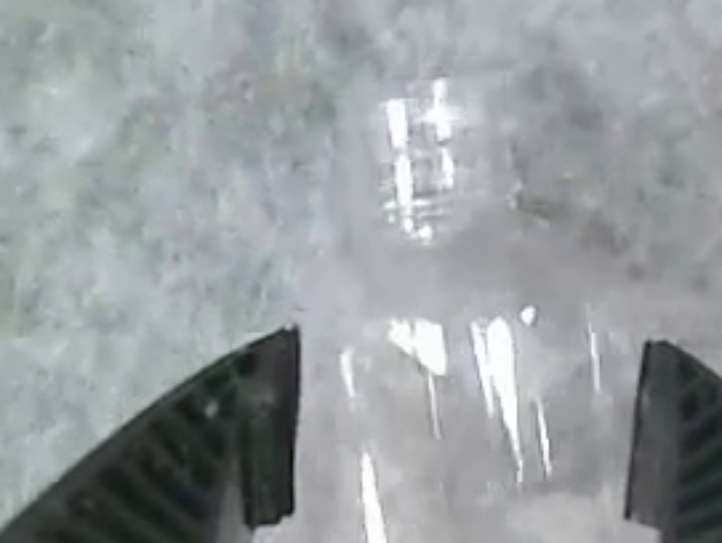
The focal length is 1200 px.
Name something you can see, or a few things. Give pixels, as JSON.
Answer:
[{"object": "clear bottle", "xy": [438, 424]}]

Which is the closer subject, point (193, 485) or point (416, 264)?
point (193, 485)

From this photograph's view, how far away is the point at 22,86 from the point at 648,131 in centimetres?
7.5

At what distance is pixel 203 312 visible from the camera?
15.9 cm

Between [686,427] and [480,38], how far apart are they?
5.1cm

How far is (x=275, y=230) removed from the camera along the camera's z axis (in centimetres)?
15.2

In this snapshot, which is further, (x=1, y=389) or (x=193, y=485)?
(x=1, y=389)

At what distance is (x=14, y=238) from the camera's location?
0.156 m

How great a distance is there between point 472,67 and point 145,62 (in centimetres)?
3.9

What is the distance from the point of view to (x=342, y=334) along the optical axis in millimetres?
150

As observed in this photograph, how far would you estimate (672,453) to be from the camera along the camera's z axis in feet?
0.376

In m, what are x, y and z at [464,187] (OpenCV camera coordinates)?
(0.013, -0.010, 0.148)

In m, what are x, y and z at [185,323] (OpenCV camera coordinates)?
(-0.023, 0.007, 0.160)

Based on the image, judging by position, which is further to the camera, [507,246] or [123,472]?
[507,246]

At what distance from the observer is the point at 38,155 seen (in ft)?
0.492

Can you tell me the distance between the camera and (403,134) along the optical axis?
145 mm

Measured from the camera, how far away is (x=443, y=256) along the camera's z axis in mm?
146

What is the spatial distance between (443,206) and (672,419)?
0.042 metres
